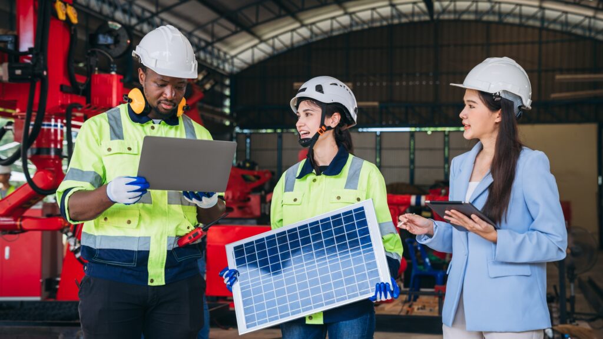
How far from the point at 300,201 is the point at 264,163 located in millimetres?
24433

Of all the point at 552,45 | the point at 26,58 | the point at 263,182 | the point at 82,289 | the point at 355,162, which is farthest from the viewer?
the point at 552,45

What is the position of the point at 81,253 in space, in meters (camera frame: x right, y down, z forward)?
(-0.83, 0.32, 2.30)

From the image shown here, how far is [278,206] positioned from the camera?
279 centimetres

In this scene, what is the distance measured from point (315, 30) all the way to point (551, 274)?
51.3 feet

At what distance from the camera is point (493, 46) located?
993 inches

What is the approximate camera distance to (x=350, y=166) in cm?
271

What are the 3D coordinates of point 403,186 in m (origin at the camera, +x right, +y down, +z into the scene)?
(4.00, 0.68, 23.83)

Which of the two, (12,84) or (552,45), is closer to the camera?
(12,84)

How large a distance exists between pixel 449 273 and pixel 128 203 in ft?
4.50

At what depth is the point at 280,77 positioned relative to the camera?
88.3 feet

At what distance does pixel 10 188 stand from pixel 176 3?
12267 mm

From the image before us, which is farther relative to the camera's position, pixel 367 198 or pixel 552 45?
pixel 552 45

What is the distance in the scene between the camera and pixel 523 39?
82.1 feet

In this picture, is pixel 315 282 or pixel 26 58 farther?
pixel 26 58

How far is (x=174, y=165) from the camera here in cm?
215

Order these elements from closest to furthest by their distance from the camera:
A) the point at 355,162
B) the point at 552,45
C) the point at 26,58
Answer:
the point at 355,162 < the point at 26,58 < the point at 552,45

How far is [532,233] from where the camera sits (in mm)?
2309

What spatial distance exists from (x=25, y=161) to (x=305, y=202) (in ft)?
9.08

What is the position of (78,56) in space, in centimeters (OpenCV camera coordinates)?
(-623, -317, 1702)

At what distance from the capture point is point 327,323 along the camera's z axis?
2.59 meters

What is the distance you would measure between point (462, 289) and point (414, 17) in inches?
972

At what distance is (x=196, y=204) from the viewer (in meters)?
2.42
